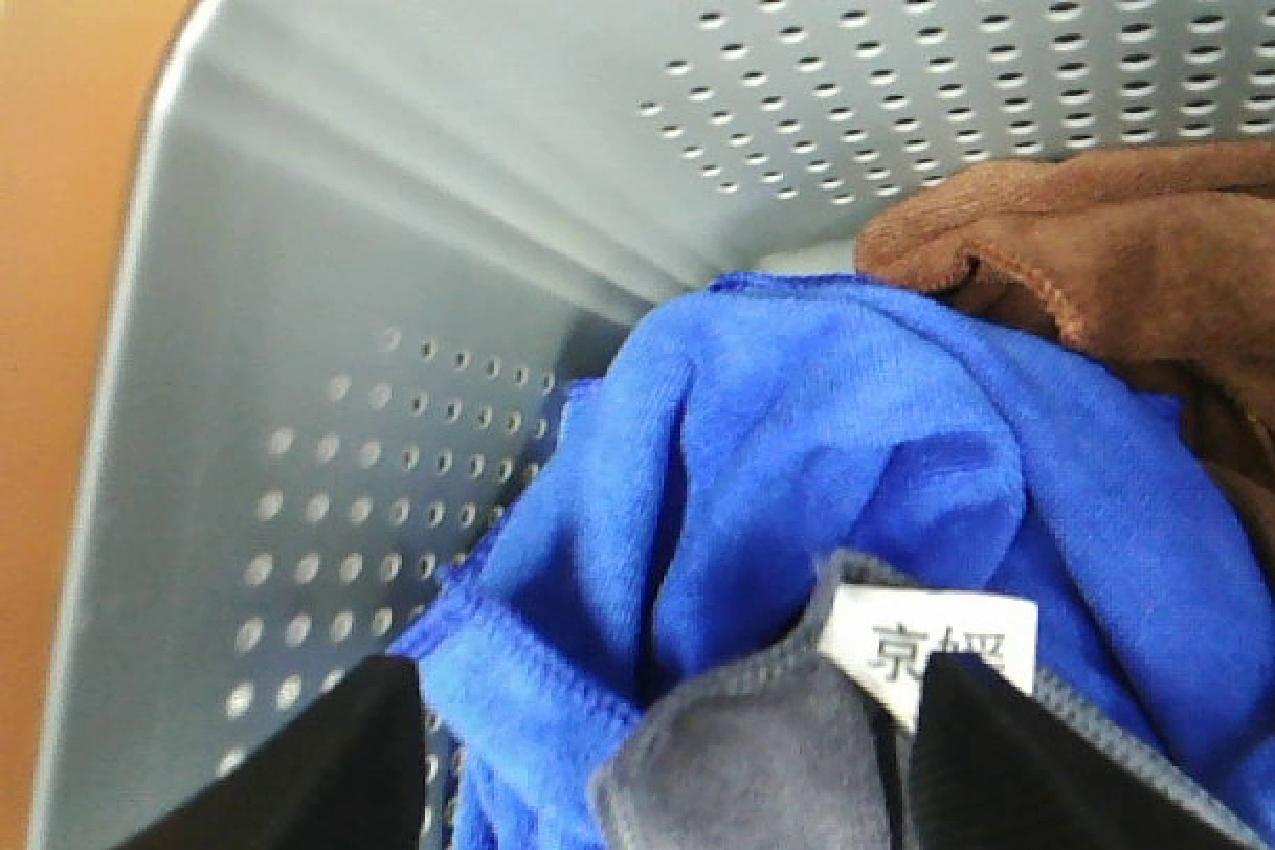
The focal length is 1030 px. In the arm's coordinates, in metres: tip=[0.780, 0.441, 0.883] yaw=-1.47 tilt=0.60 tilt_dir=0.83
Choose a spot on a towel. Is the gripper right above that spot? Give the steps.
Towel: pixel (754, 838)
Spot straight below the gripper: (764, 686)
Error right in the picture: about -0.006 m
Error up in the picture: about -0.027 m
Picture right, in the arm's axes = (cos(yaw), sin(yaw)) = (cos(-1.47), sin(-1.47)) = (0.101, -0.995)
Picture up, in the arm's axes = (-sin(yaw), cos(yaw)) = (0.995, 0.101)
Move = error right * picture right + error up * picture up = -0.006 * (0.101, -0.995) + (-0.027) * (0.995, 0.101) = (-0.027, 0.003) m
Goal = tip + move = (0.780, 0.441) + (-0.027, 0.003) = (0.753, 0.444) m
Length of the move = sqrt((-0.027)^2 + 0.003^2) = 0.027 m
Lined up (within 0.02 m)? 0.027 >= 0.02, so no
